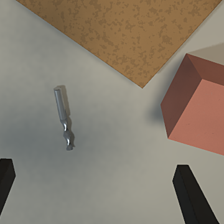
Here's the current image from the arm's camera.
> What distance separates the block at pixel (x=213, y=106) from the camera, in m? Tell me briefly.
Roughly 0.182 m.
> How far must you still advance to be level with the drill bit, in m? Answer in a sentence.
The drill bit is 0.153 m ahead.
> Which way is the block at pixel (x=213, y=106), left or right of the gripper jaws? Tell me briefly.
Right, that's it.
> Side offset from my fingertips to the drill bit, in m? Tell me briefly.
Estimate: 0.040 m to the left.
